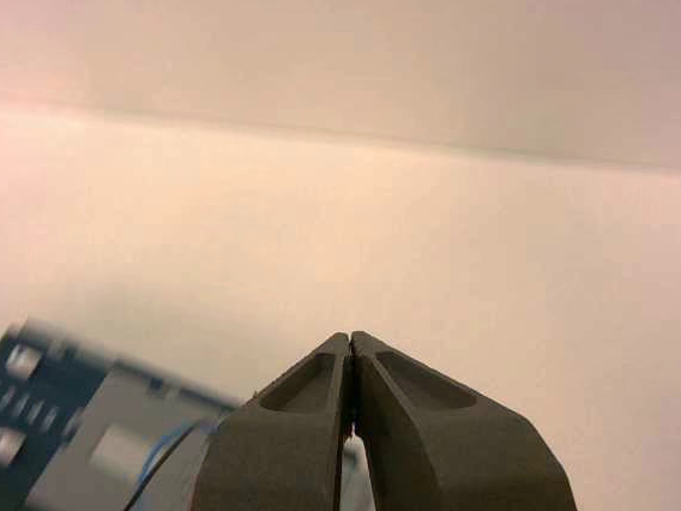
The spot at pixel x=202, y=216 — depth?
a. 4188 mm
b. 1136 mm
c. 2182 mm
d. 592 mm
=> d.
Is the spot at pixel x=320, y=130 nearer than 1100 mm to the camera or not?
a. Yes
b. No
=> a.
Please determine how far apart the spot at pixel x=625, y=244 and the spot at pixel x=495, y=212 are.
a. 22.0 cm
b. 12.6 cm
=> b.
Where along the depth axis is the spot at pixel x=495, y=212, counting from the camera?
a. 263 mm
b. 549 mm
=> b.
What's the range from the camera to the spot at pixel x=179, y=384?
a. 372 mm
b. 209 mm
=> a.
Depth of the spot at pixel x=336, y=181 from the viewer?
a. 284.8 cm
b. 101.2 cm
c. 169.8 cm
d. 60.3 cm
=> d.
